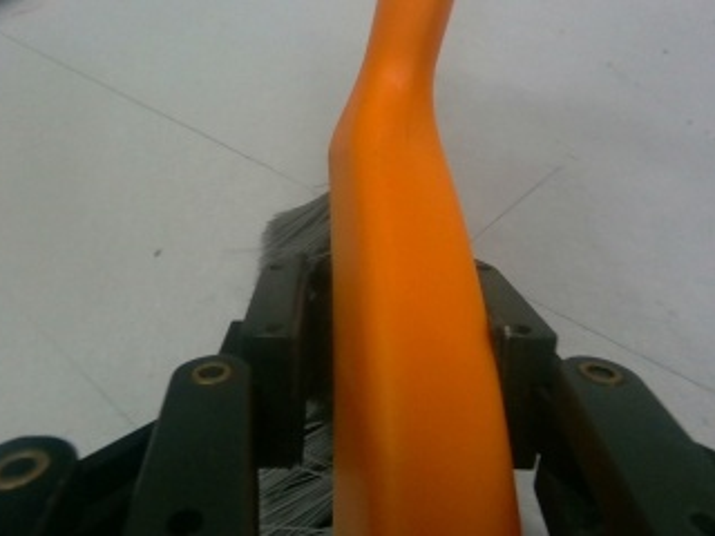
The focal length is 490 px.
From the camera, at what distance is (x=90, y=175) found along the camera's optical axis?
7.54 inches

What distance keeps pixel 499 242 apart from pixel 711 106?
7.6cm

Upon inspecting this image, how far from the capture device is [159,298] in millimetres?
159

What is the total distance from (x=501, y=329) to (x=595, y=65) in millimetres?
129

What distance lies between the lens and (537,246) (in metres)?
0.141

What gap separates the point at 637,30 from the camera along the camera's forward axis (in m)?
0.167

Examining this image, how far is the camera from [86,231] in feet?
0.586

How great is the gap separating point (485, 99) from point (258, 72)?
9.3cm

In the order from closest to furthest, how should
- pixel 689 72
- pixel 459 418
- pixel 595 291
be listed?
pixel 459 418 → pixel 595 291 → pixel 689 72

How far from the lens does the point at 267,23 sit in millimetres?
211

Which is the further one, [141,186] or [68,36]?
[68,36]

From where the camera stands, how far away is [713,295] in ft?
0.412

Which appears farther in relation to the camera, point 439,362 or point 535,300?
point 535,300

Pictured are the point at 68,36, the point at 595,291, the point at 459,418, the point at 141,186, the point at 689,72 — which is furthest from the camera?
the point at 68,36

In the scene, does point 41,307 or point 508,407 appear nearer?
point 508,407

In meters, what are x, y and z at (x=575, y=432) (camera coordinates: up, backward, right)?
(-0.021, -0.064, 0.028)

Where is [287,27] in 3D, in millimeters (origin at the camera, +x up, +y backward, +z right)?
(103, -207, -30)

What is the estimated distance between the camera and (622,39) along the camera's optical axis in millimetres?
167

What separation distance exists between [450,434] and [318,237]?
0.311ft

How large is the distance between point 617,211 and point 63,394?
0.177 metres

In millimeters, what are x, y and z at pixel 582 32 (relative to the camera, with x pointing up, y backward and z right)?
(82, -172, 78)

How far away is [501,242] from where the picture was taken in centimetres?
14.4

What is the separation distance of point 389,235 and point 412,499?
4.2 cm
